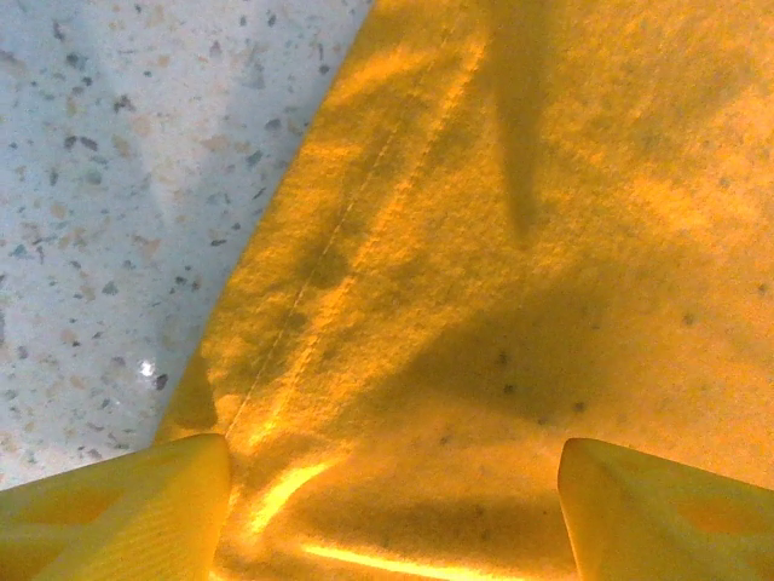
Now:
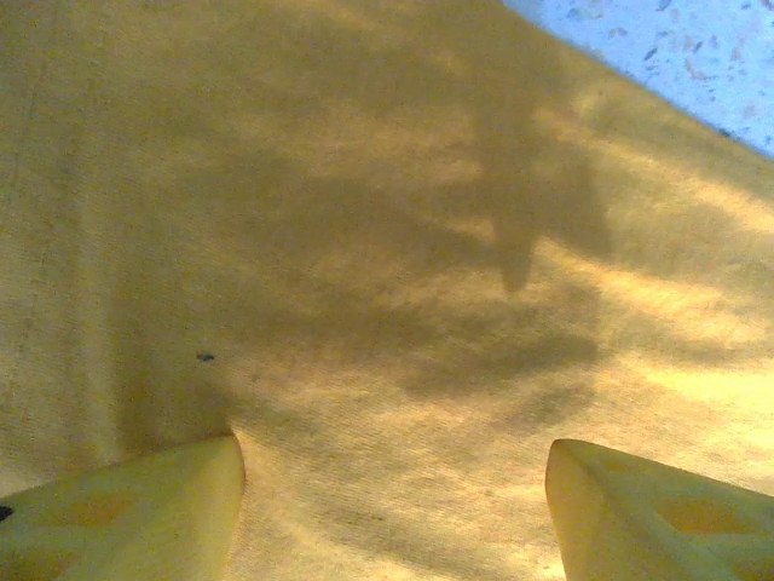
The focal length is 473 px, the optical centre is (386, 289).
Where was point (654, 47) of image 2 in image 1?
out of view
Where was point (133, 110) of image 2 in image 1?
out of view
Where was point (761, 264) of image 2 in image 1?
out of view
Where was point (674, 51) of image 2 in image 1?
out of view
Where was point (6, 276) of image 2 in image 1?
out of view
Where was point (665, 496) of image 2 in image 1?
on the gripper
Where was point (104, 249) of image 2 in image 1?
out of view
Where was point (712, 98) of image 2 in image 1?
out of view
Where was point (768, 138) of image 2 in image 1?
out of view
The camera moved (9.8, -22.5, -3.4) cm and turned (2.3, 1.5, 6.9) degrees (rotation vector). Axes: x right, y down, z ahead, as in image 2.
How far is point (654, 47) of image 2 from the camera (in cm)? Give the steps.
In image 1: out of view, so can't triangulate
Depth: about 8.8 cm
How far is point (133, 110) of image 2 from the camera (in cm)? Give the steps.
In image 1: out of view, so can't triangulate
Depth: about 7.8 cm
